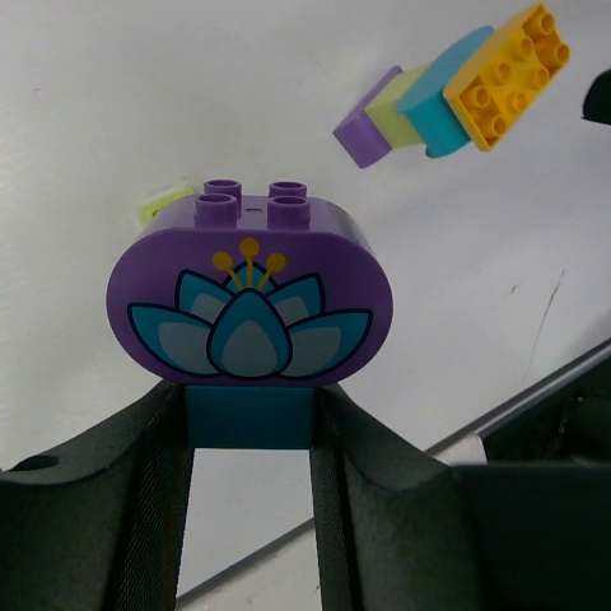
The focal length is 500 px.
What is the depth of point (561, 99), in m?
0.38
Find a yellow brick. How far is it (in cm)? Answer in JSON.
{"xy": [519, 60], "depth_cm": 22.2}
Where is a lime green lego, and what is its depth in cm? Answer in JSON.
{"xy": [392, 124], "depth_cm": 29.2}
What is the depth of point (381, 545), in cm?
5.6
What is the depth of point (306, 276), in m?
0.10
